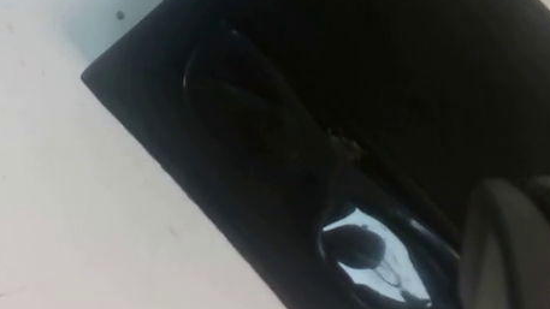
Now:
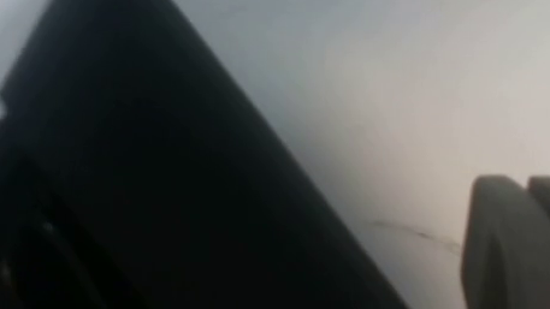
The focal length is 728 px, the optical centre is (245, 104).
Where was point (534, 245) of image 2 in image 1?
on the gripper
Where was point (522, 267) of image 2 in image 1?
on the gripper
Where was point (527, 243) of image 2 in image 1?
on the gripper
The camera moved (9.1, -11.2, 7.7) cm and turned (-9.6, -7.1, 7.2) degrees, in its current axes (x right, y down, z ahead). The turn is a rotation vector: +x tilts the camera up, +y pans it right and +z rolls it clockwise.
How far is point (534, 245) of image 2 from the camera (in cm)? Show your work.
Same point in image 1: it moves with the camera, so can't triangulate
Depth: about 9.5 cm
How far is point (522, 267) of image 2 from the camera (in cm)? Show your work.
Same point in image 1: it moves with the camera, so can't triangulate
Depth: about 9.0 cm
